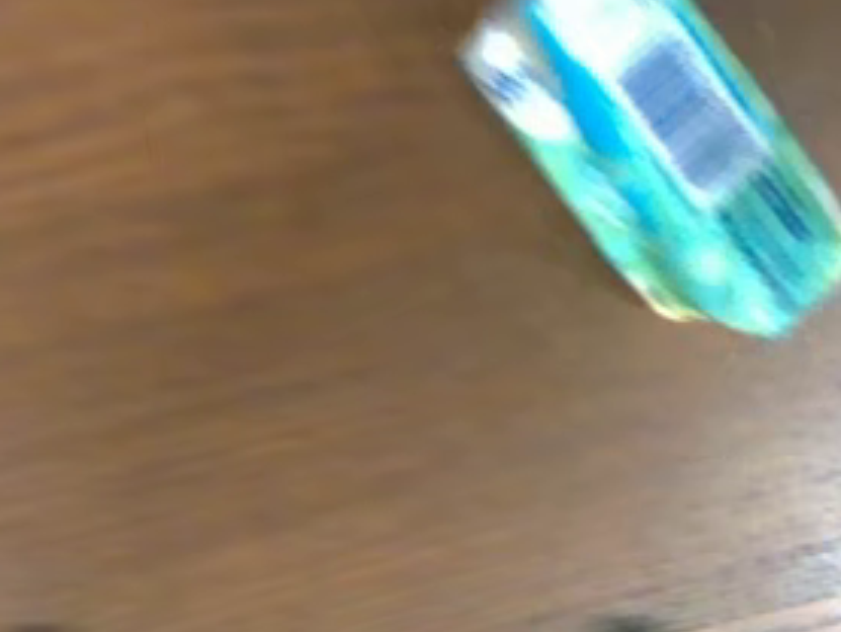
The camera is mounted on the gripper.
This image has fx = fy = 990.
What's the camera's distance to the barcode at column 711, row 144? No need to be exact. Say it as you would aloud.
Seventeen centimetres
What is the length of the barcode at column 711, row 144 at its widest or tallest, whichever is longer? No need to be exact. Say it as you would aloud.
Three centimetres
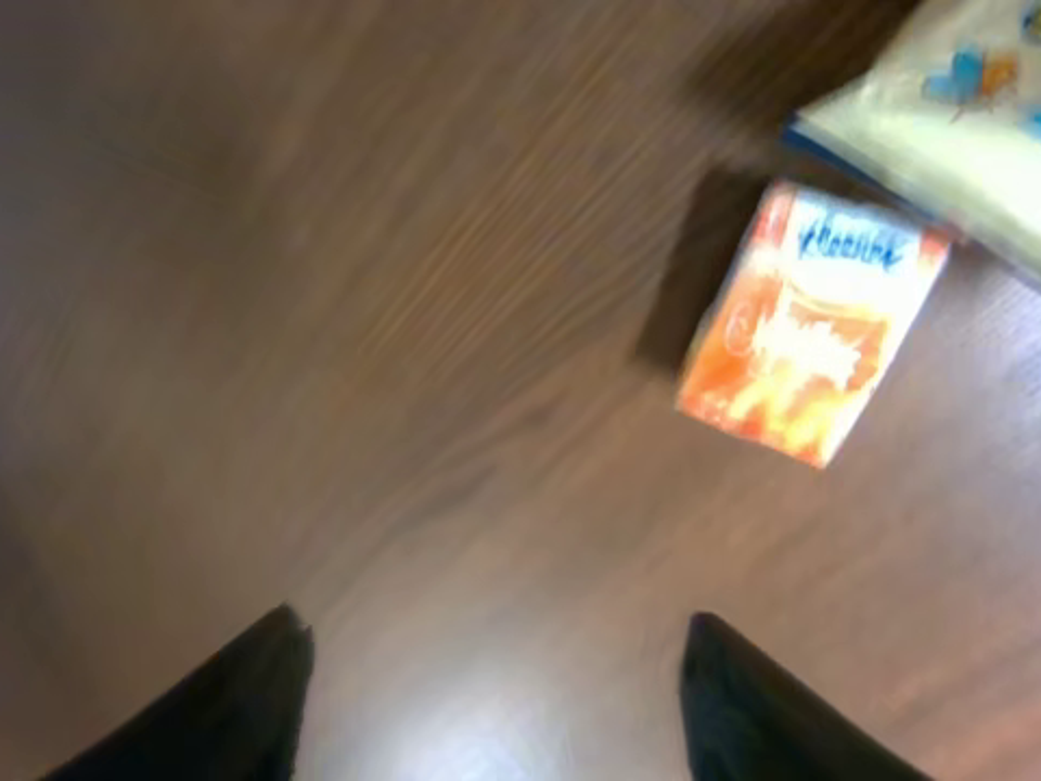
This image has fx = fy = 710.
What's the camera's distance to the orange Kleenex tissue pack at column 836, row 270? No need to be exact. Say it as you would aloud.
Twenty centimetres
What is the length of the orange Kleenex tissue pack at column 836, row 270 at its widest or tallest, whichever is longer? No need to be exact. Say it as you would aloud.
Eight centimetres
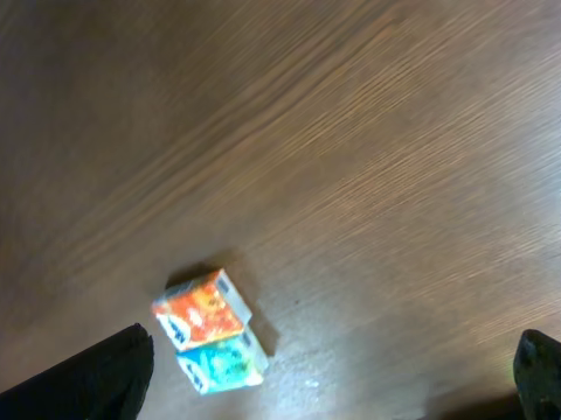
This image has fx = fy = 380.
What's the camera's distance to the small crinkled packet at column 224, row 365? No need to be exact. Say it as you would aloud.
Thirty-four centimetres
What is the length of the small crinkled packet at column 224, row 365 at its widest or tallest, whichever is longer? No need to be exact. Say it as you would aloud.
Eight centimetres
